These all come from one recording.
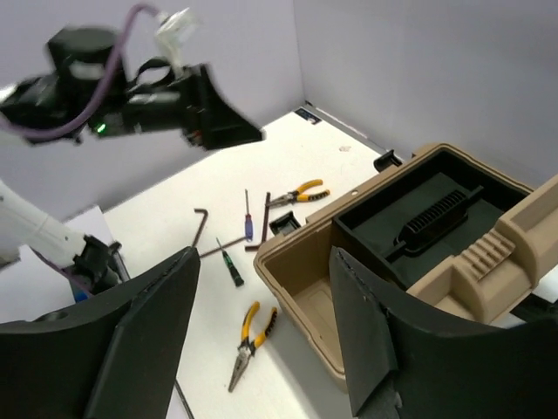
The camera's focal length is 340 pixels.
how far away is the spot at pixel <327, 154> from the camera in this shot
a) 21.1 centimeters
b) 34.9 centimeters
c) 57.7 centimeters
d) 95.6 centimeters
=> d
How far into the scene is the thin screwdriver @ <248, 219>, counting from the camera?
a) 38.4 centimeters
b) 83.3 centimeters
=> b
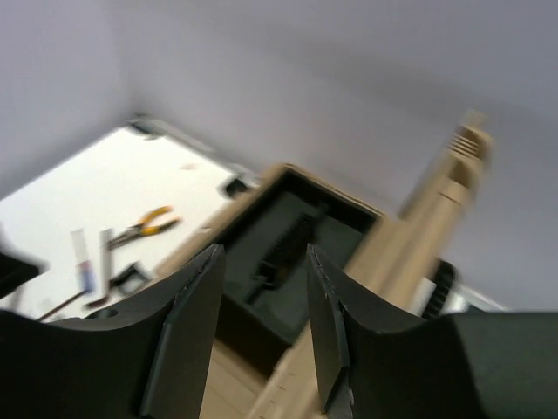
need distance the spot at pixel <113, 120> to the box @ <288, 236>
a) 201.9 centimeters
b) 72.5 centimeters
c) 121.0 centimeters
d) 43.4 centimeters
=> b
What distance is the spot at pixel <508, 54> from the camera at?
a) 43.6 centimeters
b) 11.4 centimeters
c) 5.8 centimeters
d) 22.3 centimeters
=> a
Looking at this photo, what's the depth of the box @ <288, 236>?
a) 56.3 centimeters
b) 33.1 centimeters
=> a
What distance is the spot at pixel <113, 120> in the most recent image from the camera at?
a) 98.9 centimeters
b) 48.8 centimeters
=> a
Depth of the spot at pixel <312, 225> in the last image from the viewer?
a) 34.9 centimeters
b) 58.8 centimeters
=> b
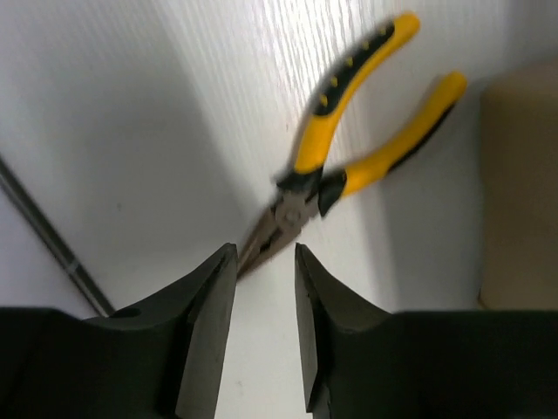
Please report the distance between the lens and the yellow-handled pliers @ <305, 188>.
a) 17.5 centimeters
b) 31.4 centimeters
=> a
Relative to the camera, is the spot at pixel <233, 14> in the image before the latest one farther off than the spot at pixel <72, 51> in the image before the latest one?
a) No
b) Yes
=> a
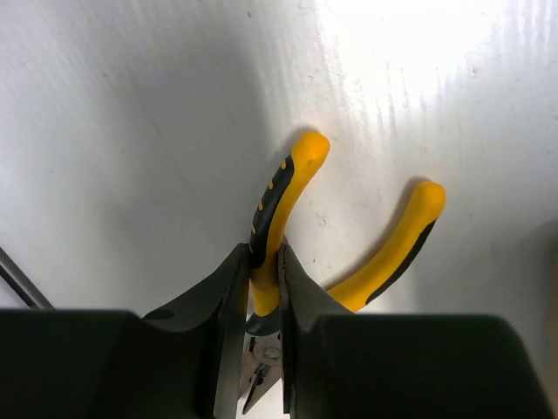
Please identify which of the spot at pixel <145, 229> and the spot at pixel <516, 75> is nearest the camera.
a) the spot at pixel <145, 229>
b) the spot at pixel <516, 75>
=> b
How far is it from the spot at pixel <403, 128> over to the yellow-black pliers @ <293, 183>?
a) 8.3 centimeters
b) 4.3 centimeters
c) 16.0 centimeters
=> b
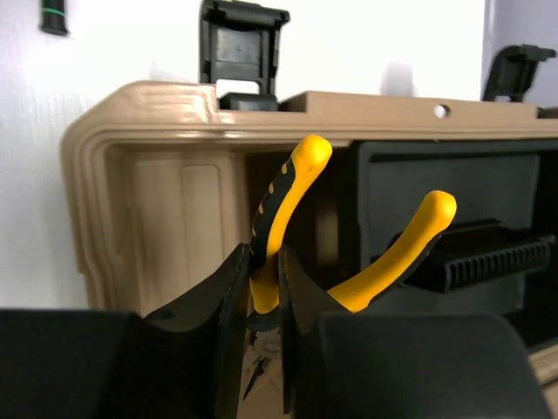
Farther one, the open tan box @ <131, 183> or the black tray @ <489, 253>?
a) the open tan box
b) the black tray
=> a
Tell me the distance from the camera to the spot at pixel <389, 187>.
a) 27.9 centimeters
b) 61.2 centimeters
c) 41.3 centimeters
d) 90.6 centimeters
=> a
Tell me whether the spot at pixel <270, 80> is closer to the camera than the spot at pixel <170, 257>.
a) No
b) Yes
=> b
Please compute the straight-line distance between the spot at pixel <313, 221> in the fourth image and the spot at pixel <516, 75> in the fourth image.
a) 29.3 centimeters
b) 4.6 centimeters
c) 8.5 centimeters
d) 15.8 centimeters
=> c
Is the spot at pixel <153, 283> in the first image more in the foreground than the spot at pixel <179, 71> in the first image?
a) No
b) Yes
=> b
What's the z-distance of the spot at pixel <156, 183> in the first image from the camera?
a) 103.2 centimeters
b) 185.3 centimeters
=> a
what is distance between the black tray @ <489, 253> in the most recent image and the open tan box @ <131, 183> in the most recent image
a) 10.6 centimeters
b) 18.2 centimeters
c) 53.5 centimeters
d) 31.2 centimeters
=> d
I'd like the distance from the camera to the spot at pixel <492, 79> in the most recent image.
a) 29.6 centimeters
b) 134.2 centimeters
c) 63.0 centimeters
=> a
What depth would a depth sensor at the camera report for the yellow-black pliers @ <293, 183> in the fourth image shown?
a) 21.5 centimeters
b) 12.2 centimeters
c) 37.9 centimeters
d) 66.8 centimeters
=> b
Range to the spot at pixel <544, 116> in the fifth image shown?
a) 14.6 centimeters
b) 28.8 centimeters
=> b
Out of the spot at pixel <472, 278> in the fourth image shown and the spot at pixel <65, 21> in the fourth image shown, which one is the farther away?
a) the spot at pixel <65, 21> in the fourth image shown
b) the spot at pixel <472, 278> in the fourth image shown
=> b
